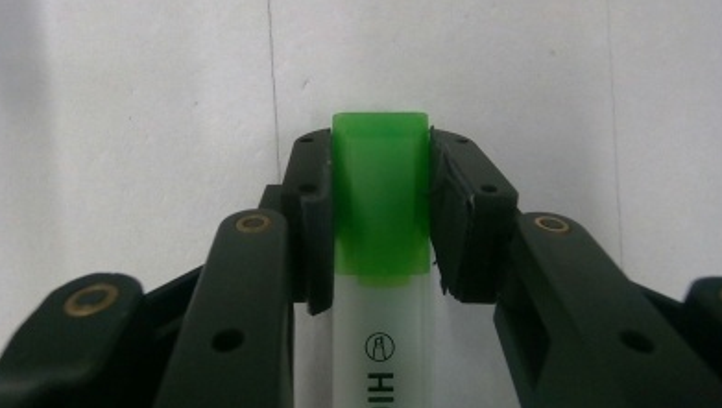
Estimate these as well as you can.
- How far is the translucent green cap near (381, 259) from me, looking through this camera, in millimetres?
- About 97 millimetres.
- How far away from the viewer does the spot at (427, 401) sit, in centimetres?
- About 11.0 centimetres.
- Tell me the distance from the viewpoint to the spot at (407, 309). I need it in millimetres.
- About 97 millimetres.
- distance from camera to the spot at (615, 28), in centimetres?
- About 11.0 centimetres.
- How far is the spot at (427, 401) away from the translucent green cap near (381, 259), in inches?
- About 1.8 inches.
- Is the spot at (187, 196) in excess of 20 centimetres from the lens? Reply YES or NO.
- NO.
